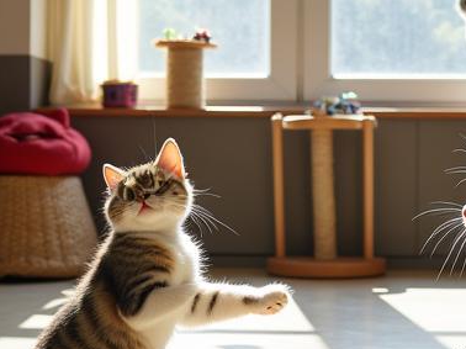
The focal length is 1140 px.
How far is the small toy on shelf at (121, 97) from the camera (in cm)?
475.0
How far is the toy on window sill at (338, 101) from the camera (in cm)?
452.7
